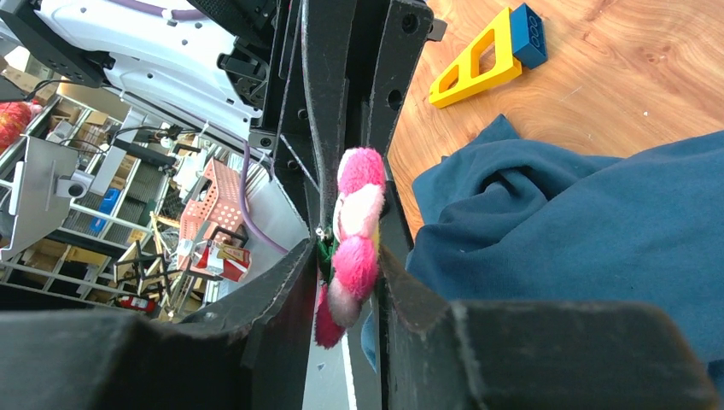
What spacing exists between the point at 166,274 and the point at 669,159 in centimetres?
340.2

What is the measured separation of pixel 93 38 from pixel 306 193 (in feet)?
0.98

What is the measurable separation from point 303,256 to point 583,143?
0.955 ft

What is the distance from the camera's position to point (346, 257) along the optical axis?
114 millimetres

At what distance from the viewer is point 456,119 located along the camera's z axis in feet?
1.47

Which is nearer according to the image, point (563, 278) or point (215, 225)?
point (563, 278)

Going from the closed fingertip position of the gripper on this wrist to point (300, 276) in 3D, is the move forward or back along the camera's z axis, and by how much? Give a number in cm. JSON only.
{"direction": "back", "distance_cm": 4.2}

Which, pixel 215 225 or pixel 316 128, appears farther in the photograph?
pixel 215 225

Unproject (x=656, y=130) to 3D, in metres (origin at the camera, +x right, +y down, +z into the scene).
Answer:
(0.222, -0.054, 0.271)

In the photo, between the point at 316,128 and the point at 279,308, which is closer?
the point at 279,308

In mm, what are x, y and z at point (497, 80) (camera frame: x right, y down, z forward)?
(150, -132, 393)

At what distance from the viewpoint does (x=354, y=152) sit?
0.12 metres

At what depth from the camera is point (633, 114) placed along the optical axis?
0.29m

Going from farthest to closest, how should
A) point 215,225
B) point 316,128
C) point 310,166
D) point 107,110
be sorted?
point 107,110 > point 215,225 > point 310,166 > point 316,128

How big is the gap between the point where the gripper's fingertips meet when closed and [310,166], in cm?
4.9

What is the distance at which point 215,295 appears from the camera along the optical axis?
816 millimetres

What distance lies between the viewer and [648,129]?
27.5 centimetres

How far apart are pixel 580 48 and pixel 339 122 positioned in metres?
0.32

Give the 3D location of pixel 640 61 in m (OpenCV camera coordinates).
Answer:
(0.234, -0.118, 0.301)

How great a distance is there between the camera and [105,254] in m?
4.19

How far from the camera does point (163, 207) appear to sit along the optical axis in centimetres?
420.4

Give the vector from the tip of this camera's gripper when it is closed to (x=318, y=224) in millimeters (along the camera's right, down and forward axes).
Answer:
(-12, -8, 18)

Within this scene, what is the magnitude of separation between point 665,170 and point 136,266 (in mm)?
3705

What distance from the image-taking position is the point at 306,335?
11.8cm

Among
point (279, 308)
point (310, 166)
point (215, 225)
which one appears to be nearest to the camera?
point (279, 308)

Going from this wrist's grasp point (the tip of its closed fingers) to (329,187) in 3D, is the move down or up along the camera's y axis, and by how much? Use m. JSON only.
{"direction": "up", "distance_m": 0.024}

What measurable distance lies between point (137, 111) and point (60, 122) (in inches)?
178.65
